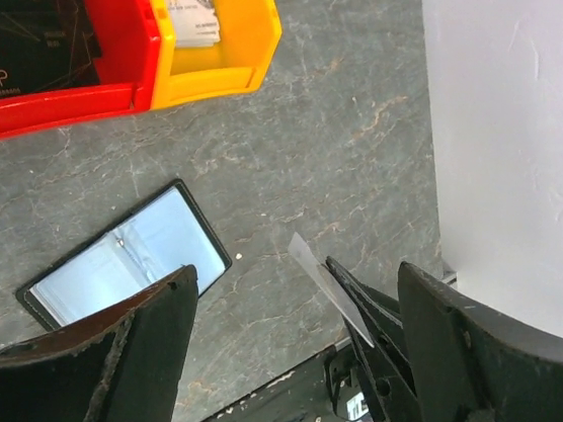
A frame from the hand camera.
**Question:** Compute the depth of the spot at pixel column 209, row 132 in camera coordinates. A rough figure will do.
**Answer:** 16 in

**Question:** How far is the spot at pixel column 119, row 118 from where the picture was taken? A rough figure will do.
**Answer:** 13 in

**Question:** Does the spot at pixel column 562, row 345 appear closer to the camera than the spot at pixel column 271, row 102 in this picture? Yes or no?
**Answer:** yes

